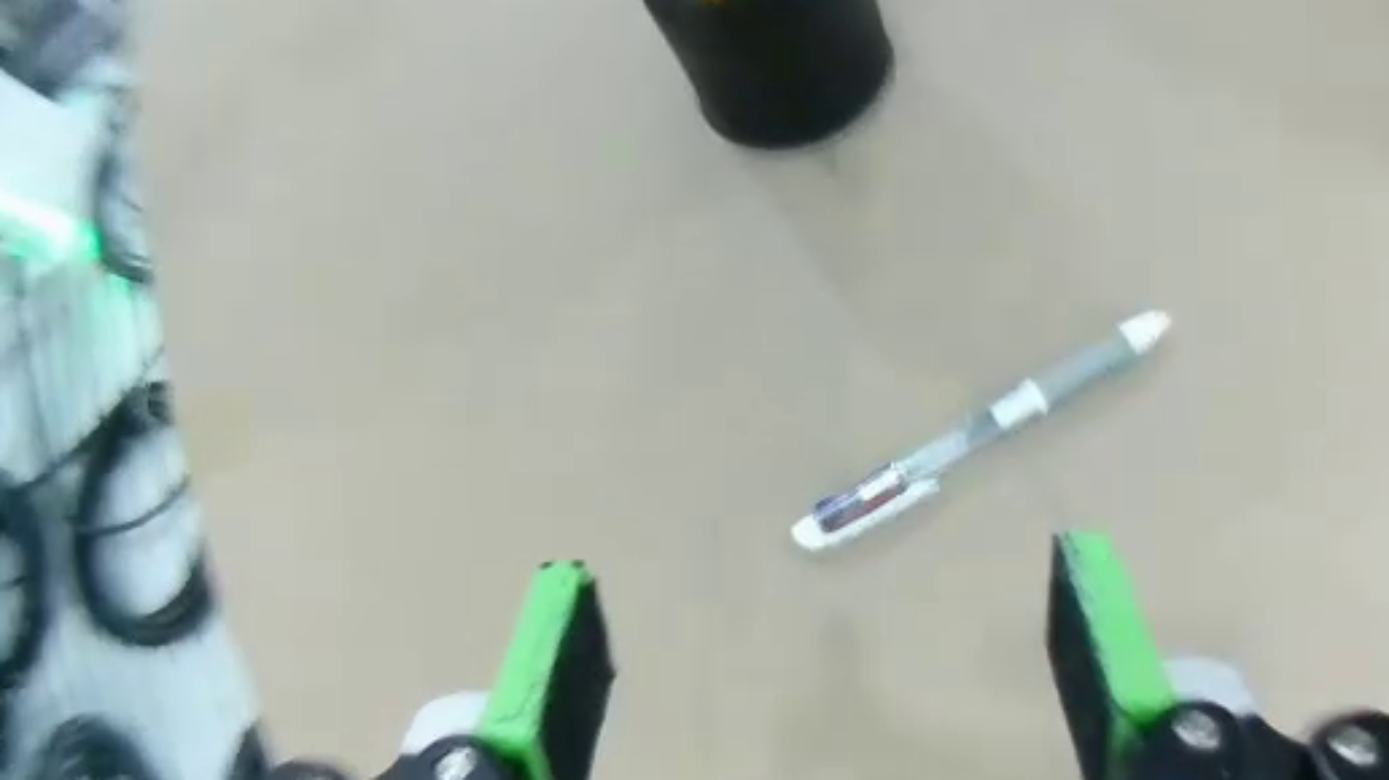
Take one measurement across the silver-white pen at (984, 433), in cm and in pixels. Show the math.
Actual size ≈ 14.4 cm
Edge pixels: (799, 543), (1170, 324)
Apparent size = sqrt((1170 - 799)^2 + (543 - 324)^2) = 431 px
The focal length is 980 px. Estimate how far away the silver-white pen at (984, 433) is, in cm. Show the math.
Depth = focal length * actual size / apparent size = 980 * 14.4 / 431 = 32.7 cm
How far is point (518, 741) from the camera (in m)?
0.100
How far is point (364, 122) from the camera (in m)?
0.429
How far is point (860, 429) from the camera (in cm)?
32.9
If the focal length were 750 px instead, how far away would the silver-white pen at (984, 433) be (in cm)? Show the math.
Depth = focal length * actual size / apparent size = 750 * 14.4 / 431 = 25.1 cm
